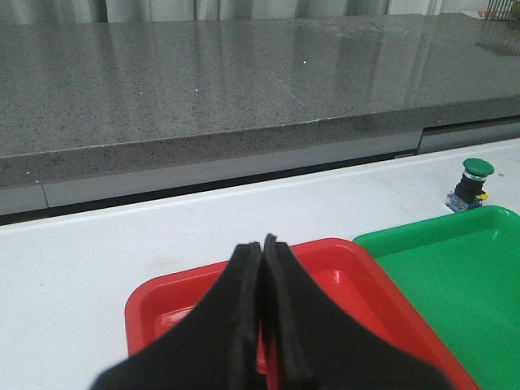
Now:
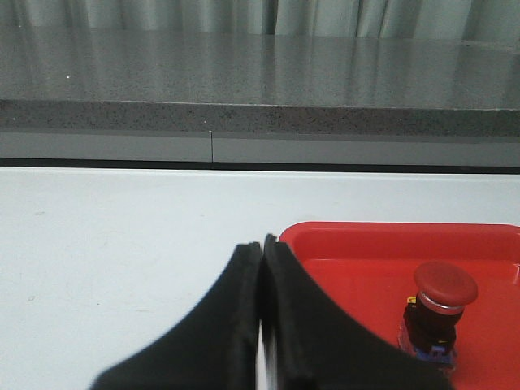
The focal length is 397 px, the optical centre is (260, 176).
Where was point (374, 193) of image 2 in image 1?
[222, 215]
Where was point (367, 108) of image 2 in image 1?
[203, 135]
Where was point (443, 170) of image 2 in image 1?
[282, 174]
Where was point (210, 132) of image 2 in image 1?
[38, 182]
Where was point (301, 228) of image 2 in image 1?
[149, 287]
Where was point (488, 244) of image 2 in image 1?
[315, 259]
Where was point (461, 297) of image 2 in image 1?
hidden
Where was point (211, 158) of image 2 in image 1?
[46, 205]
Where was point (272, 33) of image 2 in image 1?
[104, 21]
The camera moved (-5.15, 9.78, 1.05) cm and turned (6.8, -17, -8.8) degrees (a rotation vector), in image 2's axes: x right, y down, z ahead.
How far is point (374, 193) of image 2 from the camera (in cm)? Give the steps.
Match in image 1: (222, 215)
Lens distortion: small
With the camera's turn undone = (222, 215) rotated by (-6.8, 17, 8.8) degrees = (332, 267)
Disparity in y = 267 - 193 = 74 px
Pixels from centre = 267 - 176 = 91 px
Depth = (focal length * move down - pixels from centre * move ahead) / disparity = (397 * 9.78 - 91 * 1.05) / 74 = (3882.66 - 95.55) / 74 = 3787.11 / 74 = 51.2 cm
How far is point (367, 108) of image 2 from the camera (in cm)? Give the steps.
Match in image 1: (203, 135)
Lens distortion: small
With the camera's turn undone = (203, 135) rotated by (-6.8, 17, 8.8) degrees = (325, 183)
Disparity in y = 183 - 108 = 75 px
Pixels from centre = 183 - 176 = 7 px
Depth = (focal length * move down - pixels from centre * move ahead) / disparity = (397 * 9.78 - 7 * 1.05) / 75 = (3882.66 - 7.35) / 75 = 3875.31 / 75 = 51.7 cm
